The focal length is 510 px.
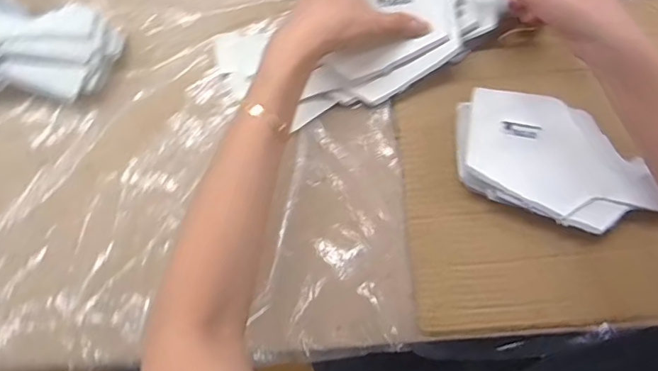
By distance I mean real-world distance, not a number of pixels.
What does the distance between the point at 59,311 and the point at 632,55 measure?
512 mm

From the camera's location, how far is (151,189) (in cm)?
48.4

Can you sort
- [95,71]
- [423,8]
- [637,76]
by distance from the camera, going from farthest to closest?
[95,71] > [423,8] > [637,76]

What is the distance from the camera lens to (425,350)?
0.459 meters

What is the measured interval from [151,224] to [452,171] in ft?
0.908

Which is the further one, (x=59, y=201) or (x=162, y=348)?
(x=59, y=201)

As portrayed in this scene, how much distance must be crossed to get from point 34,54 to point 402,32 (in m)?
0.325

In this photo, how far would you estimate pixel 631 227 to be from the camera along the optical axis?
0.433 metres

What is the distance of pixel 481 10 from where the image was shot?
0.441 m

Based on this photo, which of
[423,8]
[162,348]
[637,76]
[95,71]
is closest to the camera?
[162,348]

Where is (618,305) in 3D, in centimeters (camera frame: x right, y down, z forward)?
(25.1, 10.3, 43.6)

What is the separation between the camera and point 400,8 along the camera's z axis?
43.6cm

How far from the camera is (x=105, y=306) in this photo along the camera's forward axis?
1.547 ft

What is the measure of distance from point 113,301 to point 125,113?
168 mm

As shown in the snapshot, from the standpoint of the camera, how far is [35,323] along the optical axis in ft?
1.572

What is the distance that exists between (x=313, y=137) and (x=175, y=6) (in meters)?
0.188

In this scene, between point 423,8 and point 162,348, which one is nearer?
point 162,348

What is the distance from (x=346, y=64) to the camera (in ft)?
1.490

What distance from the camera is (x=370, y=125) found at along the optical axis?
1.525 ft

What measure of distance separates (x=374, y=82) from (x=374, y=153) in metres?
0.065

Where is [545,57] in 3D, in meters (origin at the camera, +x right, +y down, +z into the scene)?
(0.207, -0.122, 0.461)

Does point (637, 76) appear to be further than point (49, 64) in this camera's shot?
No

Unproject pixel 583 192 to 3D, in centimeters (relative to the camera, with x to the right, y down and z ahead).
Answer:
(21.6, 0.6, 41.8)
